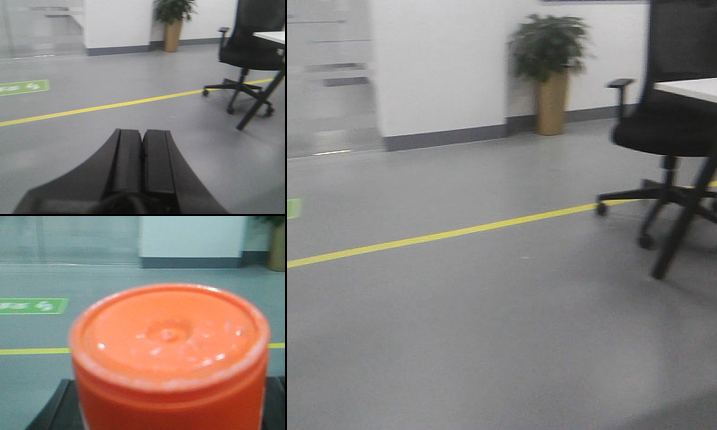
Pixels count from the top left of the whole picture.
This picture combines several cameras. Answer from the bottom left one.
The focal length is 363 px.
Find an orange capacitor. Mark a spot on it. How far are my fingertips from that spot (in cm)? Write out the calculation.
Where the fingertips would meet: pixel (169, 394), depth ≈ 12.0 cm
Orange capacitor: pixel (170, 382), depth ≈ 6.6 cm
Ahead = object depth - fingertip depth = 6.6 - 12.0 = -5.4 cm
Right of the fingertips ≈ 0.0 cm
Down from the fingertips ≈ -1.6 cm
Distance = √(ahead² + right² + down²) = √((-5.4)² + 0.0² + (-1.6)²) = 5.6 cm
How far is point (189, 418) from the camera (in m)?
0.068
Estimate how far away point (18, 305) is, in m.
2.549
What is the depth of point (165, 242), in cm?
324.9
